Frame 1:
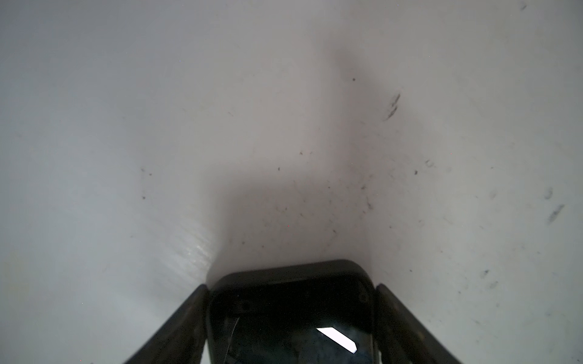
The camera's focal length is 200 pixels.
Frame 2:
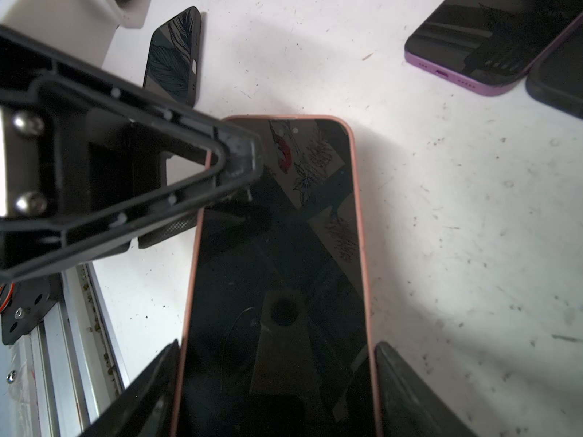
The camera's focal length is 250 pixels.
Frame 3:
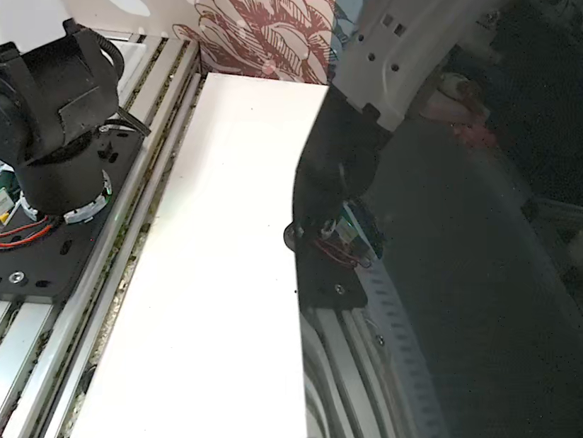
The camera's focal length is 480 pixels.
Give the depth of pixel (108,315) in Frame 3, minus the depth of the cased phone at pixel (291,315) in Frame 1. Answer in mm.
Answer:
314 mm
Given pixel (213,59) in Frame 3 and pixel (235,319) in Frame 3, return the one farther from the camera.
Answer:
pixel (213,59) in Frame 3
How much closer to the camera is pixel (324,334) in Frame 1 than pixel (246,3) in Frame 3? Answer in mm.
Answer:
560 mm
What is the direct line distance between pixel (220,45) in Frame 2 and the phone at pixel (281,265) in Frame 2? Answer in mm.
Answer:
roughly 266 mm
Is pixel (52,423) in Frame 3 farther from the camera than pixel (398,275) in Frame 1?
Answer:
yep
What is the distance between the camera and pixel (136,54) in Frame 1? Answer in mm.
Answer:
roughly 74 mm
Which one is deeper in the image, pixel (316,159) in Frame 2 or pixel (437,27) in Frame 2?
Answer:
pixel (437,27) in Frame 2
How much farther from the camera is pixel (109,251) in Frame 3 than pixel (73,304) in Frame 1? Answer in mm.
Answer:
347 mm
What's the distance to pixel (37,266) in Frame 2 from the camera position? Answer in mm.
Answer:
roughly 67 mm
